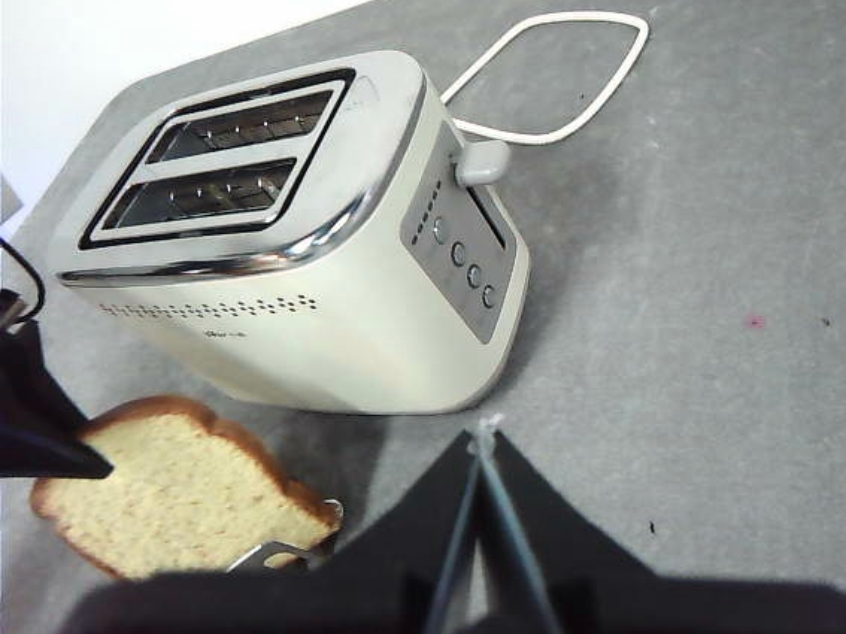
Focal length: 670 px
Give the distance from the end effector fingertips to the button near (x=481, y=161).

Around 262 mm.

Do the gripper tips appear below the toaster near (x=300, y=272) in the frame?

Yes.

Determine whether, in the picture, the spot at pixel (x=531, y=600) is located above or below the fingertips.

Below.

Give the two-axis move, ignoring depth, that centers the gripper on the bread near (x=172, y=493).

160 mm to the left, 136 mm down.

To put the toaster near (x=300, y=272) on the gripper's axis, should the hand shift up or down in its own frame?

Down.

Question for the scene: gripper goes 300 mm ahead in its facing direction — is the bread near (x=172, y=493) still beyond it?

No.

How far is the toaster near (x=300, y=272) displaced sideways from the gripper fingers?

89 mm to the left.

